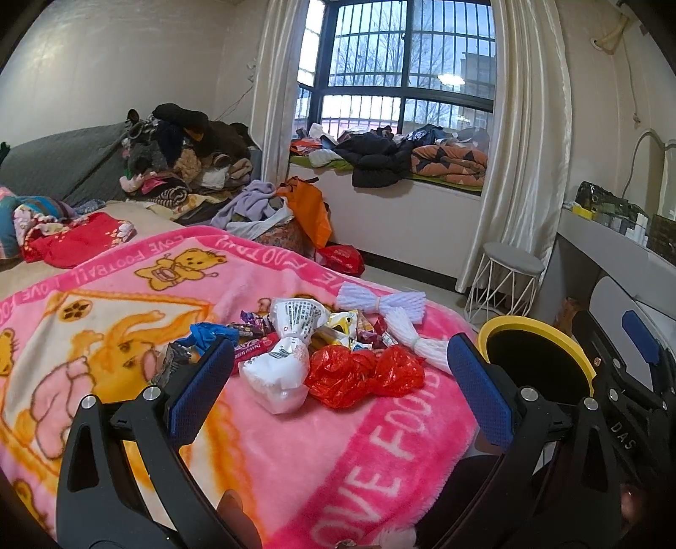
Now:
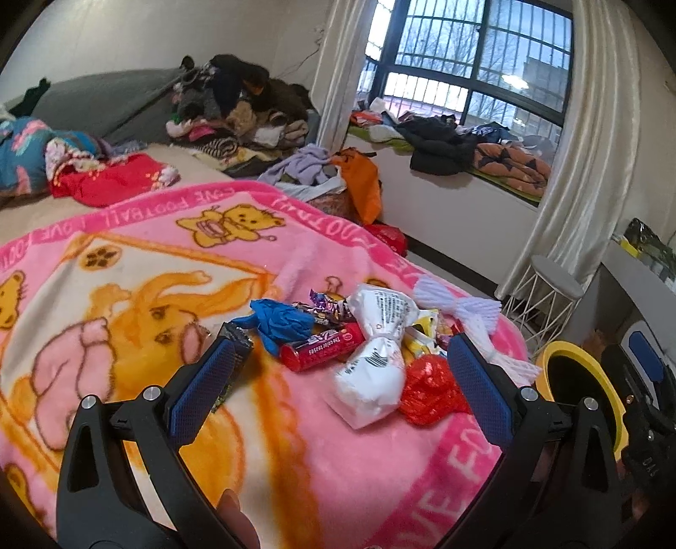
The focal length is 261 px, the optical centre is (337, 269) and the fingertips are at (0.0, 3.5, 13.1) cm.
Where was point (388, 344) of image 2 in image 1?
[293, 341]
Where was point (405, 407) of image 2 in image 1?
[314, 392]
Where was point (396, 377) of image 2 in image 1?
[294, 365]
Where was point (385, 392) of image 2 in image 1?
[284, 377]
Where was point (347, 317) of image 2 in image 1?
[271, 328]
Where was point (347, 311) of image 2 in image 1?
[271, 323]
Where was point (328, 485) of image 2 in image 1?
[260, 465]
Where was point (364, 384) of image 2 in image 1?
[265, 372]
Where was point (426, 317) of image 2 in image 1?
[344, 317]
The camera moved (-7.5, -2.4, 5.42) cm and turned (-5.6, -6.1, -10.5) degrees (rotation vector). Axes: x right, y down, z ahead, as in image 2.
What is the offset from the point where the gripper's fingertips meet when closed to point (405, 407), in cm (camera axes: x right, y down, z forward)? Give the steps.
In image 1: (314, 392)
Lens distortion: too large to triangulate
Depth ≈ 20.2 cm
Right of the camera ≈ 6.0 cm
Down from the camera ≈ 12.3 cm
From the fingertips = (right, down, depth) - fingertips = (6.0, 12.3, 20.2) - (0.0, 3.5, 13.1) = (6.0, 8.8, 7.1) cm
Would closing now pinch that exact spot? no
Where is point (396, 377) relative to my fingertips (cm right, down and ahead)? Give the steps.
In image 1: (294, 365)
Lens distortion: too large to triangulate
Depth ≈ 18.9 cm
Right of the camera ≈ 4.6 cm
Down from the camera ≈ 8.6 cm
From the fingertips = (right, down, depth) - fingertips = (4.6, 8.6, 18.9) - (0.0, 3.5, 13.1) = (4.6, 5.1, 5.8) cm
Would closing now pinch that exact spot? no
